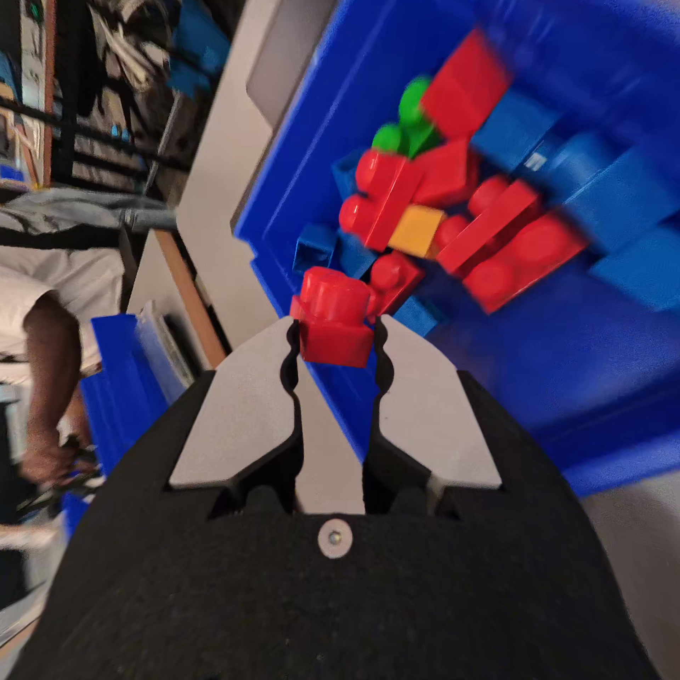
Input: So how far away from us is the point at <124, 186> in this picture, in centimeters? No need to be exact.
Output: about 246cm
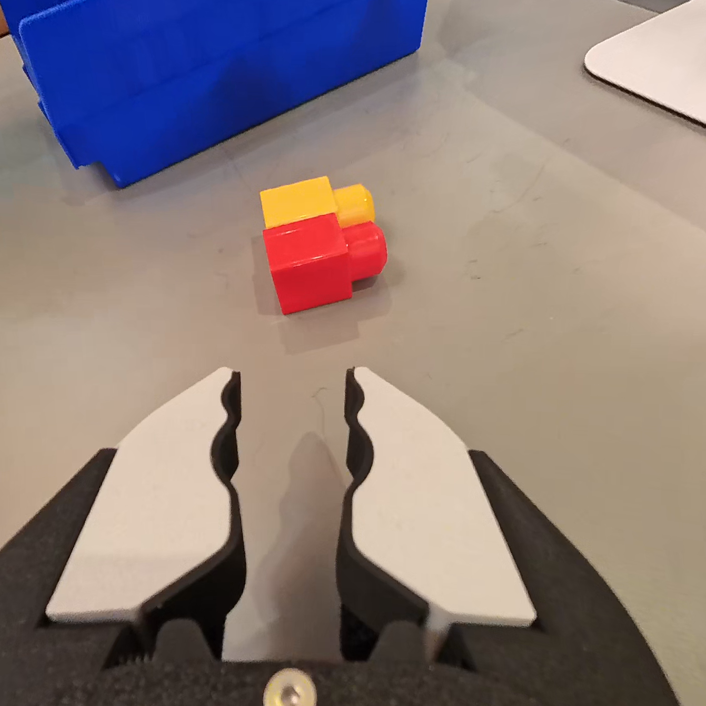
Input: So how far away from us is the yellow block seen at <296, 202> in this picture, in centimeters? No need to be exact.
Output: about 23cm
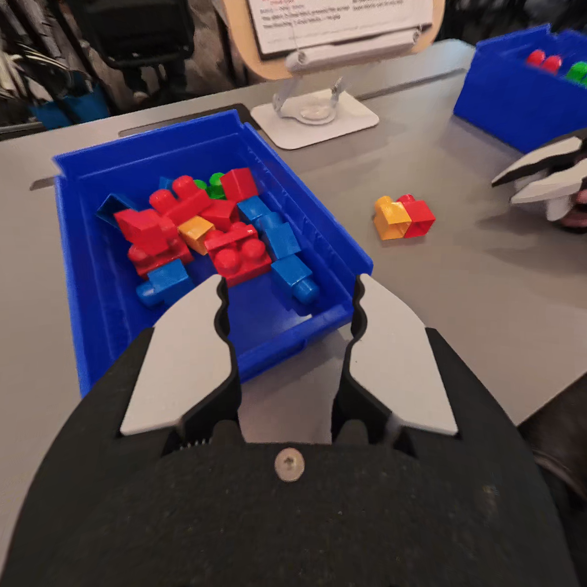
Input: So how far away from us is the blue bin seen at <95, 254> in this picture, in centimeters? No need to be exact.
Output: about 24cm
